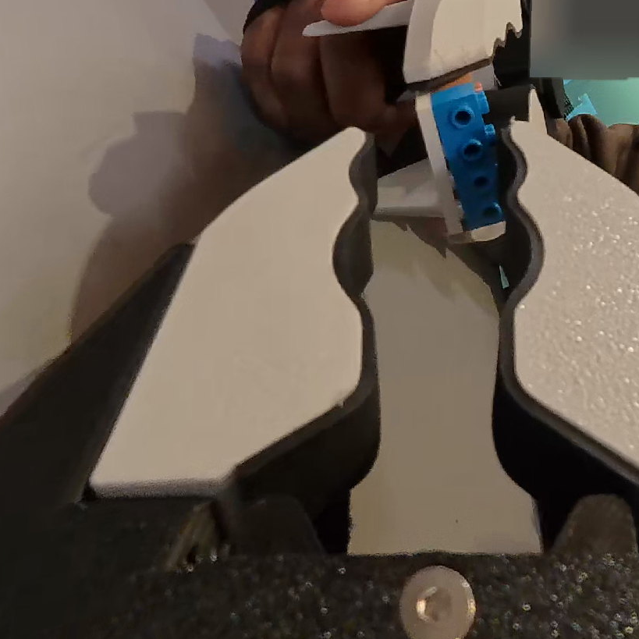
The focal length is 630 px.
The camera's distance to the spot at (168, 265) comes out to 0.096m.
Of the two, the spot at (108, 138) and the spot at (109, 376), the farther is the spot at (108, 138).
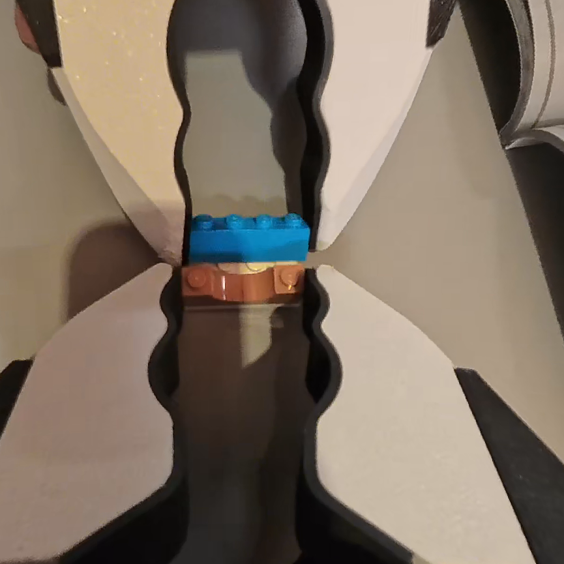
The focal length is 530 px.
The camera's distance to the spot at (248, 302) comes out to 0.140m.
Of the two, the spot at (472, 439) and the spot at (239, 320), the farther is the spot at (239, 320).
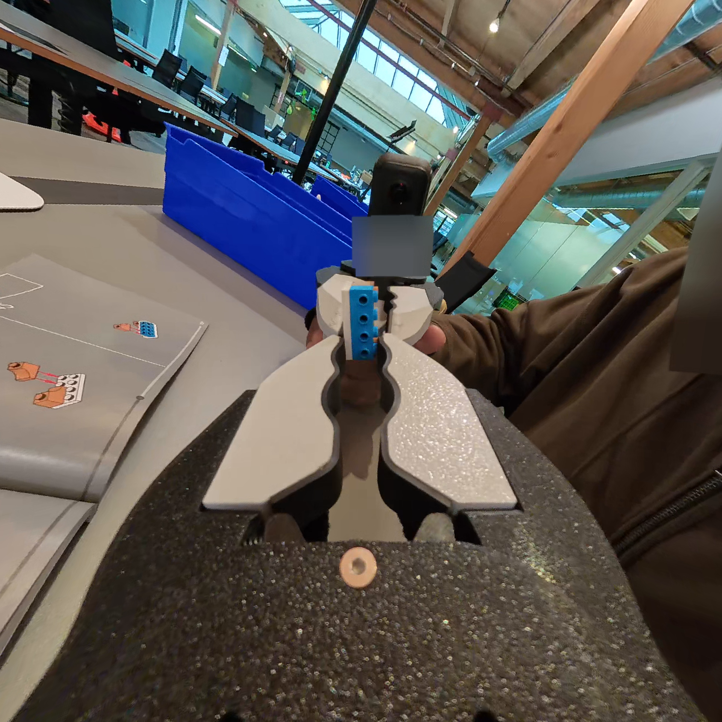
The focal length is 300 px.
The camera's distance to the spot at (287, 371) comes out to 0.102m.
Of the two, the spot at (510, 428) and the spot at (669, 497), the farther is the spot at (669, 497).
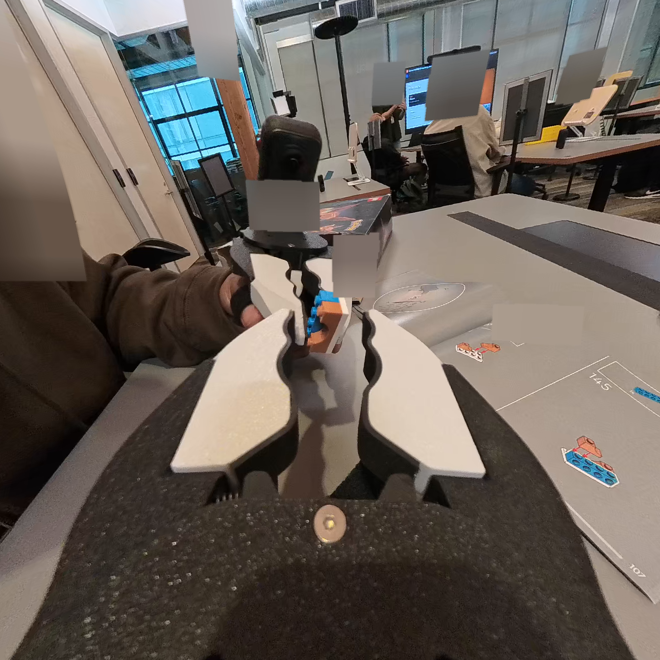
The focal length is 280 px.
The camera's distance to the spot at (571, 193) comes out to 3.313m.
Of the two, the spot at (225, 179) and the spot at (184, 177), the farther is the spot at (225, 179).
